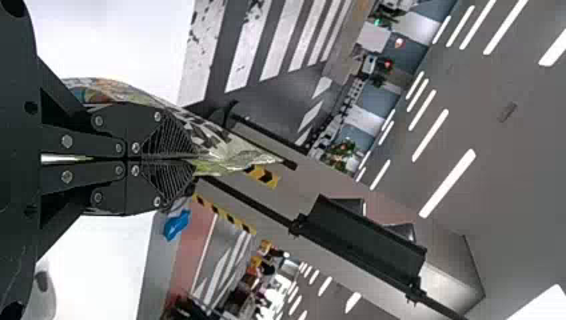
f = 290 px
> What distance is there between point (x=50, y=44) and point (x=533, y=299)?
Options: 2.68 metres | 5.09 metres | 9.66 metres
2.68 metres
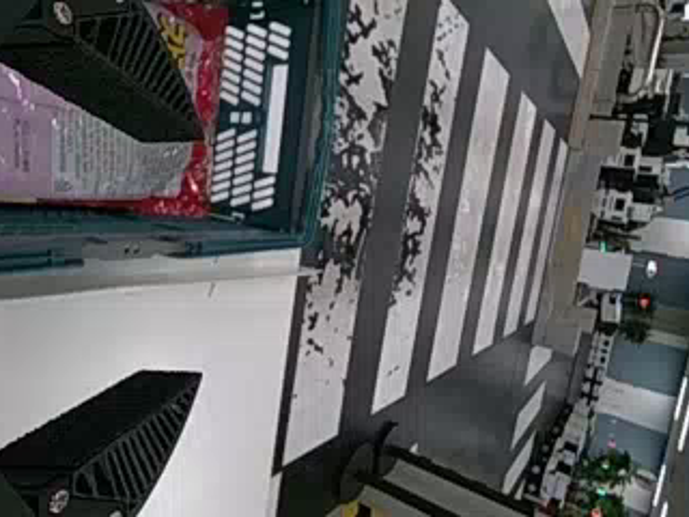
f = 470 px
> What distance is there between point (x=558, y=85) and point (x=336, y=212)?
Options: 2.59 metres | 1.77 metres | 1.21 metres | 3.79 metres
3.79 metres
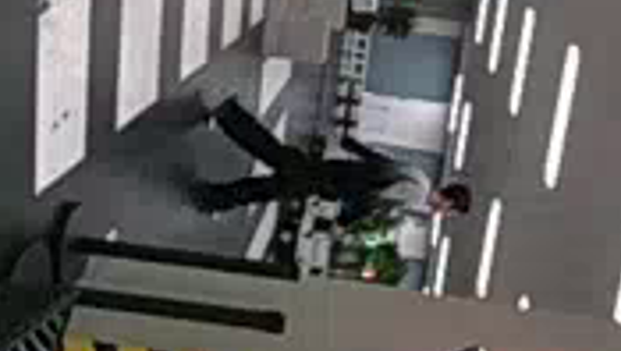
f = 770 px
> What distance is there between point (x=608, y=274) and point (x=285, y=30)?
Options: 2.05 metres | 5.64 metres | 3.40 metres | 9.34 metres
3.40 metres
